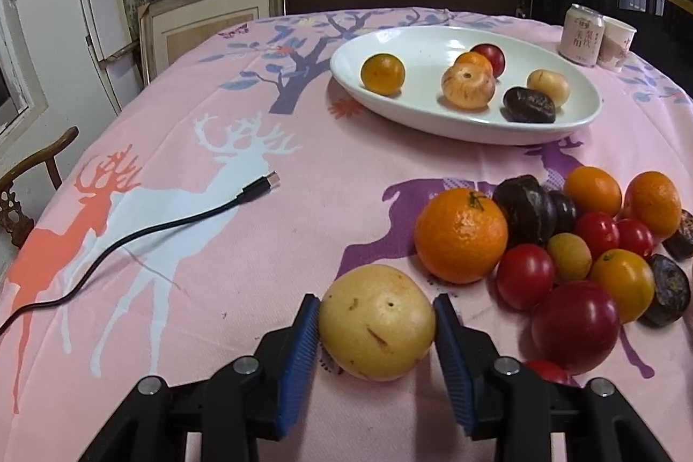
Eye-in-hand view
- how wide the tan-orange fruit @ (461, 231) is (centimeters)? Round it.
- 4 centimeters
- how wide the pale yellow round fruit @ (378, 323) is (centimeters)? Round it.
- 4 centimeters
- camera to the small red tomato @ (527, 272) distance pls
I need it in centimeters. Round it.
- 14 centimeters
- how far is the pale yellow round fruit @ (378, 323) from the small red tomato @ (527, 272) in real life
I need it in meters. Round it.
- 0.08 meters
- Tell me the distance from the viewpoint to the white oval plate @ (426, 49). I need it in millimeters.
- 349 millimeters
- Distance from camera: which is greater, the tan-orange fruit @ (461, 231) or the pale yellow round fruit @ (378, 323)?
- the tan-orange fruit
